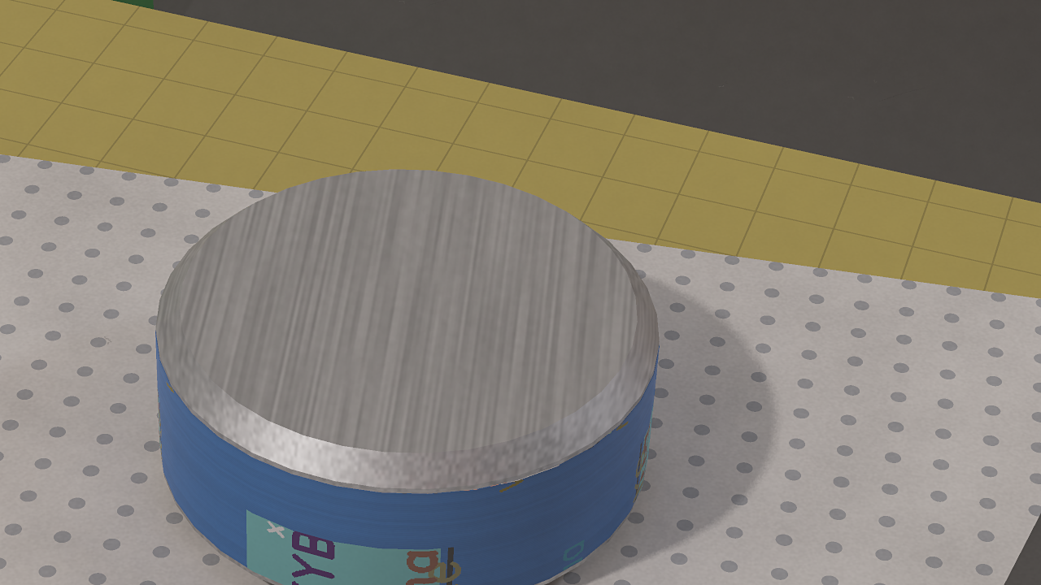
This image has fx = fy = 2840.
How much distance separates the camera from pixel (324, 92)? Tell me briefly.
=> Pixel (324, 92) appears at a camera distance of 59.1 cm.
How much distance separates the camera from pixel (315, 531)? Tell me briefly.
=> Pixel (315, 531) appears at a camera distance of 45.5 cm.
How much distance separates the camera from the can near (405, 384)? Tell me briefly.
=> The can near (405, 384) appears at a camera distance of 46.1 cm.
